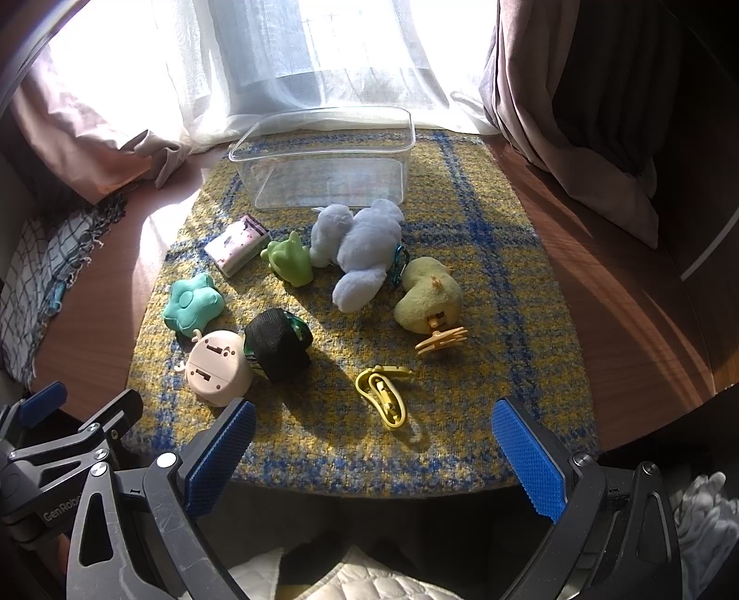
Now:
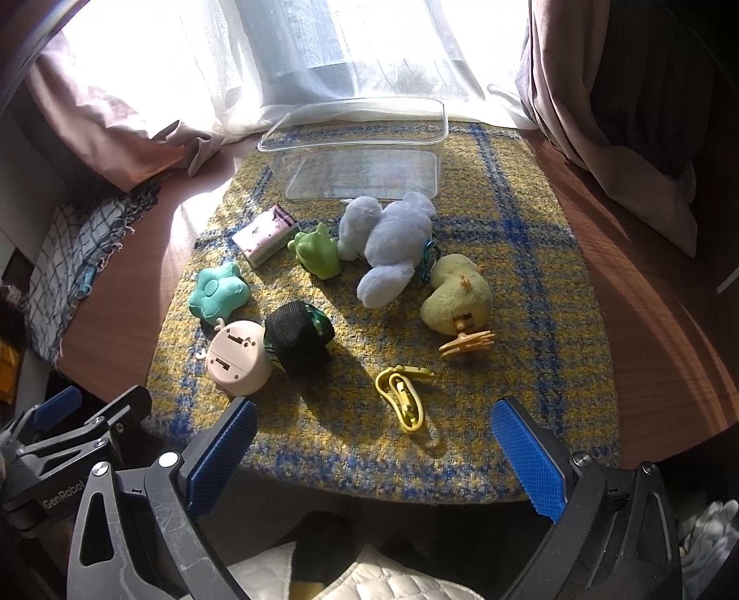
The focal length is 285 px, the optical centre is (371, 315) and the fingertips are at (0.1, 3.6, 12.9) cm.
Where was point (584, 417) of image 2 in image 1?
[558, 403]
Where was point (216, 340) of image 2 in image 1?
[194, 351]
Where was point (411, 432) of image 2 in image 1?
[394, 428]
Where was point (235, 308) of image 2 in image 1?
[211, 318]
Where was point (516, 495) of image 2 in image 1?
[502, 481]
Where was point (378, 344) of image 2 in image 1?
[355, 346]
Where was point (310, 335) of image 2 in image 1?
[291, 341]
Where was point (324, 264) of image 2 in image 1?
[298, 272]
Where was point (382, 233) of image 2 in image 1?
[354, 239]
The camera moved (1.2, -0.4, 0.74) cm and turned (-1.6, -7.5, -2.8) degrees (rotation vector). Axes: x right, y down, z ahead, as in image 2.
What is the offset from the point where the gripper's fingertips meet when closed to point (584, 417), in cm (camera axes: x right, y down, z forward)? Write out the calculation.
Match in image 1: (558, 403)
Lens distortion: too large to triangulate
Depth by eye ≈ 19.3 cm
Right of the camera ≈ 19.5 cm
Down from the camera ≈ 9.4 cm
From the fingertips = (right, down, depth) − fingertips = (19.5, 9.4, 19.3) − (0.1, 3.6, 12.9) = (19.4, 5.8, 6.4) cm
Would closing now pinch that exact spot? no
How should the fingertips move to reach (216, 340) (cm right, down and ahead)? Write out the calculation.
Match in image 1: (194, 351)
Lens distortion: too large to triangulate
Depth by eye ≈ 24.0 cm
Right of the camera ≈ -14.7 cm
Down from the camera ≈ 2.4 cm
From the fingertips = (right, down, depth) − fingertips = (-14.7, 2.4, 24.0) − (0.1, 3.6, 12.9) = (-14.8, -1.2, 11.1) cm
Would closing now pinch that exact spot? no
